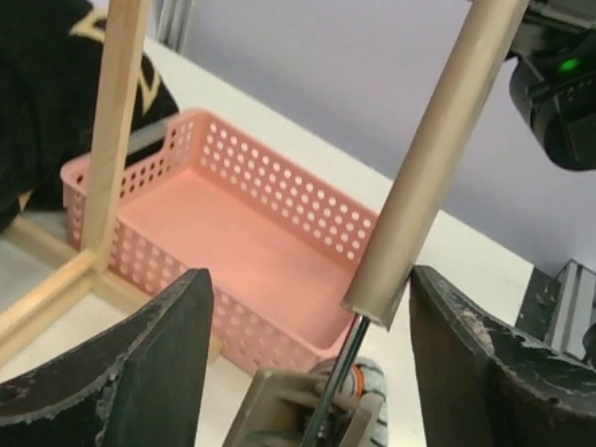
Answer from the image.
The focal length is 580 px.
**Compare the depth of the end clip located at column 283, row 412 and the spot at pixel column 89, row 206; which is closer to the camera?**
the end clip located at column 283, row 412

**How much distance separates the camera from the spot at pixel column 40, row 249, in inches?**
21.0 in

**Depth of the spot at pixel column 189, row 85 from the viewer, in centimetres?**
86.4 cm

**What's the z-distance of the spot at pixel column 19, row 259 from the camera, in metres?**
0.531 m

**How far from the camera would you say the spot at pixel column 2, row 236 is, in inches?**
21.3 in

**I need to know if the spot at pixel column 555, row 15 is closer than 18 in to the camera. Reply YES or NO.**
YES

